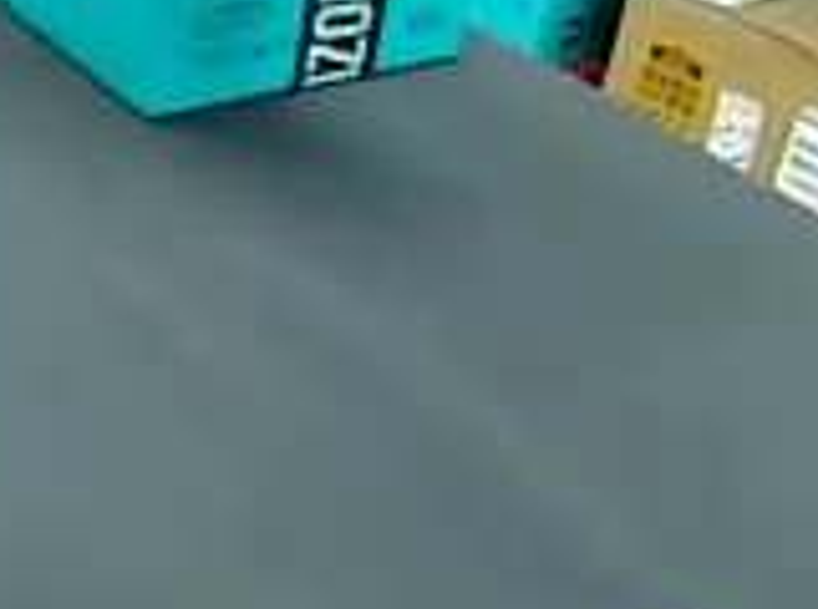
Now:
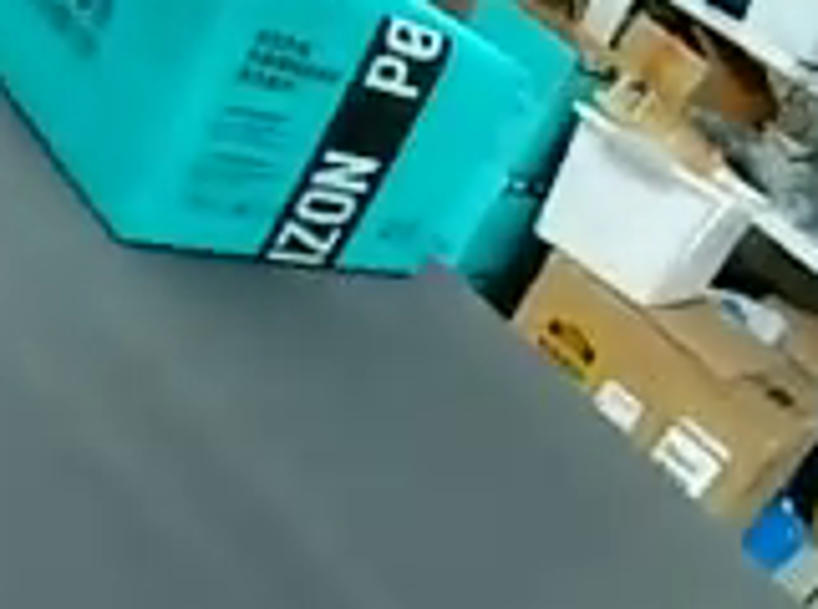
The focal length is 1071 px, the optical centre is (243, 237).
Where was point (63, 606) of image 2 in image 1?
[143, 495]
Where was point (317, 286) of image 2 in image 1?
[361, 101]
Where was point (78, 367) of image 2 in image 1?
[126, 259]
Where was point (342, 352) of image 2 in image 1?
[396, 159]
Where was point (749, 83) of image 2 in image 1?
out of view
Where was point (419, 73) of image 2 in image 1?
out of view
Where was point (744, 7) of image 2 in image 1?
out of view
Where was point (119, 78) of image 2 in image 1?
out of view
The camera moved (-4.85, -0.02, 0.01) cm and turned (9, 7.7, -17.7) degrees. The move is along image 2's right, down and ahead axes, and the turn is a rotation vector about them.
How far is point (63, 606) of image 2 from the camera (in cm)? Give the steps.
Match in image 1: (143, 495)
Lens distortion: too large to triangulate
Estimated depth: about 29.3 cm
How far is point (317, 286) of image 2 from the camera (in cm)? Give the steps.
Match in image 1: (361, 101)
Lens distortion: small
Corrected for the turn = (361, 101) rotated by (-9, -7.7, 17.7) degrees = (228, 288)
Parallax in x = 228 - 317 = -89 px
Pixels from centre = 228 - 243 = -15 px
Depth = (focal length * move right - pixels from centre * move ahead) / parallax = (1071 * (-4.85) - (-15) * 0.01) / (-89) = (-5194.35 - (-0.15)) / (-89) = -5194.2 / (-89) = 58.4 cm
